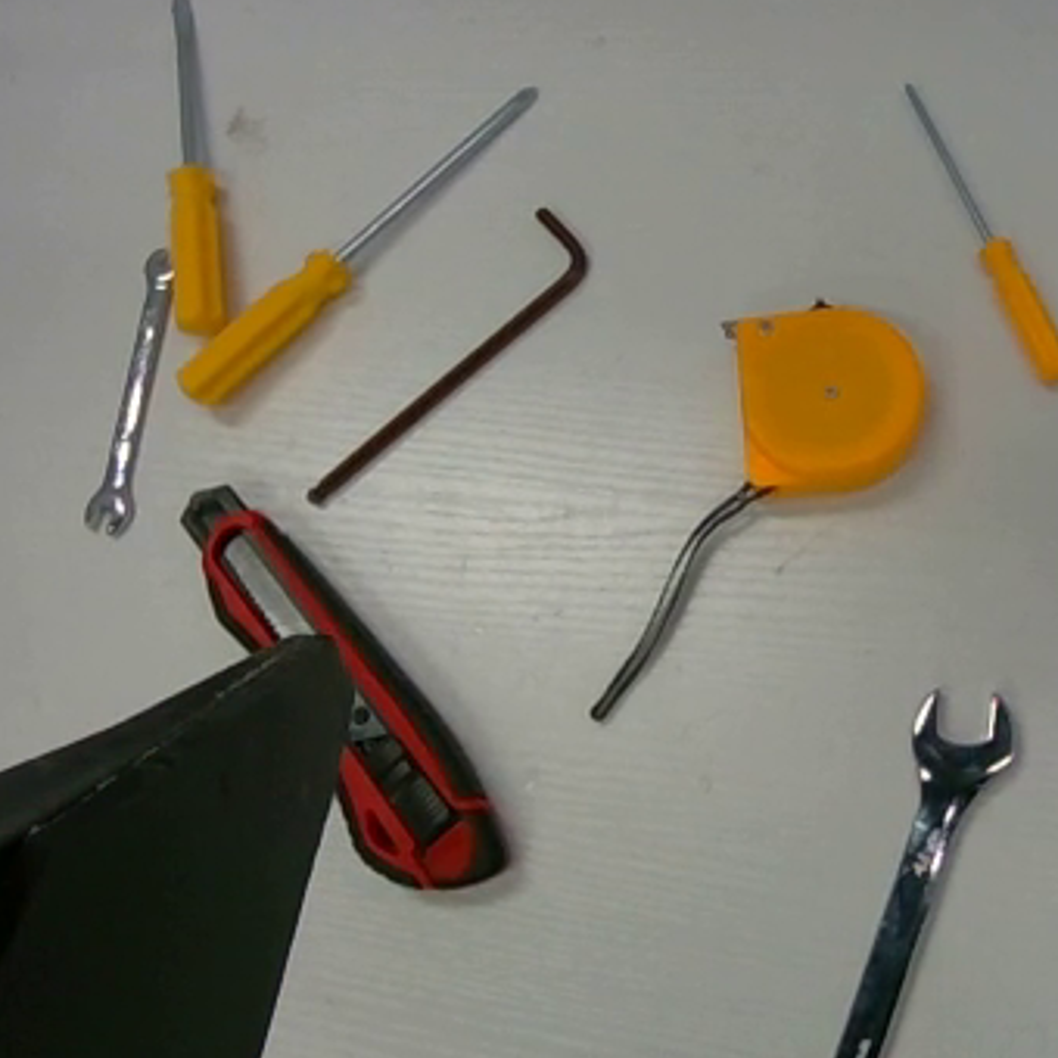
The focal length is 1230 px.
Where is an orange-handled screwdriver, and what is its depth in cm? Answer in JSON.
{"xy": [281, 312], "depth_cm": 41.8}
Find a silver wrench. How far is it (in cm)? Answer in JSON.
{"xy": [107, 511], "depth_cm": 41.9}
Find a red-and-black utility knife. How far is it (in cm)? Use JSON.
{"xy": [412, 795], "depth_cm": 35.2}
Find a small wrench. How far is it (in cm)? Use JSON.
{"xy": [956, 770], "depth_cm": 34.4}
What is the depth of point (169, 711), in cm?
11.5
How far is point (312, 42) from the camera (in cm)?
47.1
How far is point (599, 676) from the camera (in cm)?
37.3
